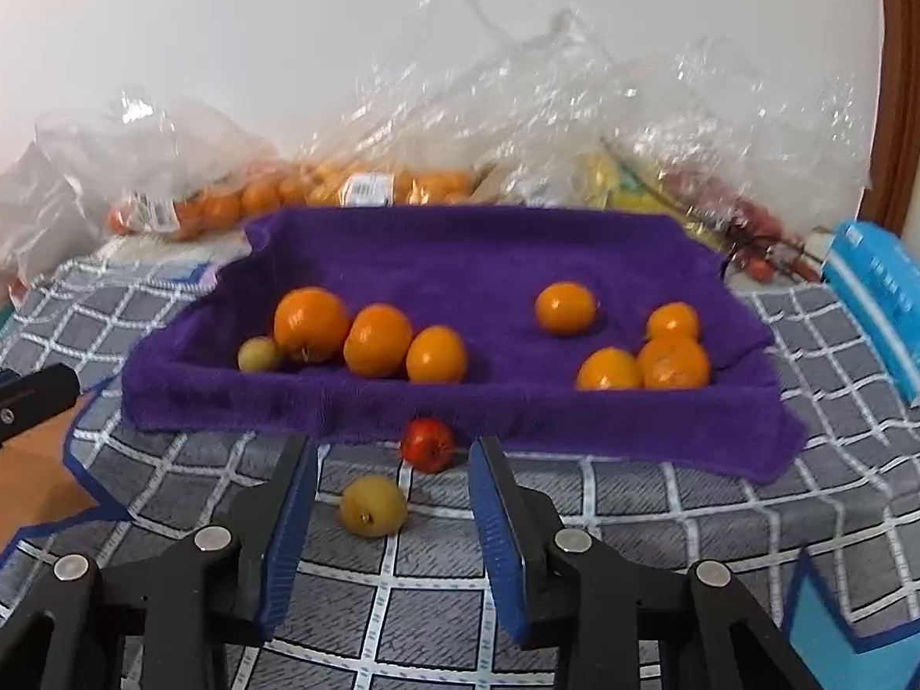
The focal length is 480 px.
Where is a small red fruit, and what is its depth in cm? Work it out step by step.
Location: (428, 444)
Edge pixels: (399, 446), (456, 446)
Apparent span = 456 - 399 = 57 px
Real span ≈ 2.5 cm
Distance from the camera = focal length × real span / apparent span = 480 × 2.5 / 57 = 21.1 cm
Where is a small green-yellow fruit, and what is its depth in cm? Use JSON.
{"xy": [259, 354], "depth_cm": 26.3}
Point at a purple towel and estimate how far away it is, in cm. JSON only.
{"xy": [462, 257], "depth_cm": 36.7}
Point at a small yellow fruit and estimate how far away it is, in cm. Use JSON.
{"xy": [374, 504], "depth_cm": 18.4}
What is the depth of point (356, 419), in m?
0.225
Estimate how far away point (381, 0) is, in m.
0.405
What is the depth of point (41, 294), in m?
0.381
